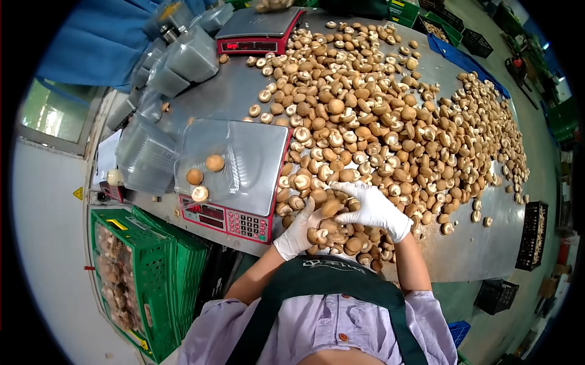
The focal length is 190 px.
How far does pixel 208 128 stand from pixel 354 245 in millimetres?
493

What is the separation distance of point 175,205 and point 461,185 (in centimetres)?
100.0

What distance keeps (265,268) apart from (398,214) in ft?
0.953

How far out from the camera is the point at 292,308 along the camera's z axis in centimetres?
21.3

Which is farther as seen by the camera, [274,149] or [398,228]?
[274,149]

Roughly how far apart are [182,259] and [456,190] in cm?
96.9

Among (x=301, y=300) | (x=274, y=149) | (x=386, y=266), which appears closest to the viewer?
(x=301, y=300)

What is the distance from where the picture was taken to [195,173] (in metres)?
0.408

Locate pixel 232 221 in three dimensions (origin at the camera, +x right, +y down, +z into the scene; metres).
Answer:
(-0.176, 0.090, 0.468)

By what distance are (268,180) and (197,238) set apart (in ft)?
1.737

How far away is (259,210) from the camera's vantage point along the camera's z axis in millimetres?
419

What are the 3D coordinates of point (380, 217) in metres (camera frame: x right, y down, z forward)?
(0.144, 0.054, 0.306)

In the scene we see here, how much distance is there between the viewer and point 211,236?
20.63 inches

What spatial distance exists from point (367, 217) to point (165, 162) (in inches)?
20.92

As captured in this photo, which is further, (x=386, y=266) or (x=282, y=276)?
(x=386, y=266)

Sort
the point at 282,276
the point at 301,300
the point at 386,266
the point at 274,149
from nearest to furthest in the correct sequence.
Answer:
the point at 301,300 < the point at 282,276 < the point at 274,149 < the point at 386,266

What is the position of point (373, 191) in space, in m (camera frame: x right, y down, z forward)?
(0.134, 0.009, 0.321)

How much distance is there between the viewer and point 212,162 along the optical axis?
0.404 meters

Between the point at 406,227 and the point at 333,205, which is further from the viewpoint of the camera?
the point at 333,205

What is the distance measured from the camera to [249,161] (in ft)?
1.422

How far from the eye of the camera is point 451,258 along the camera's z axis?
428mm

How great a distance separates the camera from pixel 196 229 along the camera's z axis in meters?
0.534

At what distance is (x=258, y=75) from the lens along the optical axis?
57.0 cm
